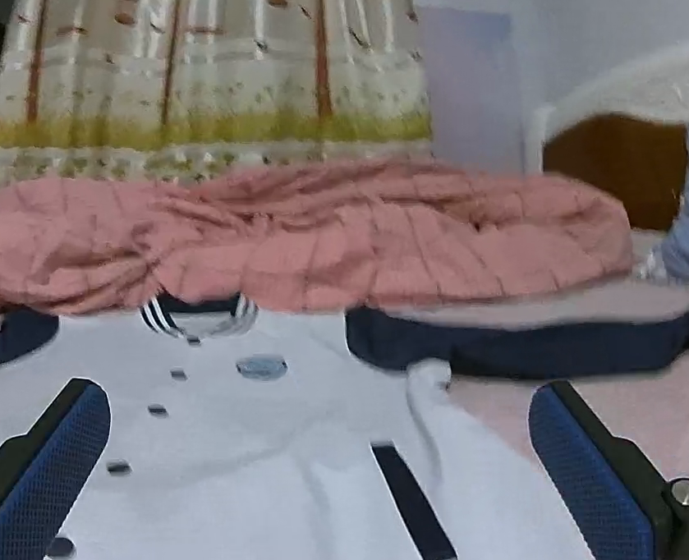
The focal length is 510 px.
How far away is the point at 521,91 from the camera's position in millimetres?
1624

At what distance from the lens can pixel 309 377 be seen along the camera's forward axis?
0.551 m

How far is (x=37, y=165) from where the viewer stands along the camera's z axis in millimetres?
1201

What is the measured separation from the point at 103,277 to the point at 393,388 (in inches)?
22.42

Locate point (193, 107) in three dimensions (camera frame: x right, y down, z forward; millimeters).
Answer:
(-428, -485, 1327)

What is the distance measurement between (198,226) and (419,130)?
0.768 metres

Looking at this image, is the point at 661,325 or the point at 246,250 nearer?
the point at 661,325

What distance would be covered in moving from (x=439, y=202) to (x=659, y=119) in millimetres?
645

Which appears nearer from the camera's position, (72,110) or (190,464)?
(190,464)

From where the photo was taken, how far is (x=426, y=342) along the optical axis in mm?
606

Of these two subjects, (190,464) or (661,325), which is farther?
(661,325)

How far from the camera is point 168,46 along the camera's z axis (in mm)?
1345

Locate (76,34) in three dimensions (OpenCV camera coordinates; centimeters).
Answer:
(-74.0, -66.8, 113.1)

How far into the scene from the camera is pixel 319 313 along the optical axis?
797mm

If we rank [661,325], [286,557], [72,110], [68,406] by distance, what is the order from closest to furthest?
[68,406]
[286,557]
[661,325]
[72,110]

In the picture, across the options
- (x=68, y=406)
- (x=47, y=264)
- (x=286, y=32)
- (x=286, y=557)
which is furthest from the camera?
(x=286, y=32)

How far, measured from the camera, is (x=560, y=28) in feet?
4.772

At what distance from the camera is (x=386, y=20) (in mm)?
1421

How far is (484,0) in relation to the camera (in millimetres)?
1549

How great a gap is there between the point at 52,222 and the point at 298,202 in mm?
502

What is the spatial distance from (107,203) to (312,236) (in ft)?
1.449

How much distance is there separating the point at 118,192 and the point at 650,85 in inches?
52.30

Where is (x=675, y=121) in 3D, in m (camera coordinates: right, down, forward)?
(0.816, -0.366, 0.993)
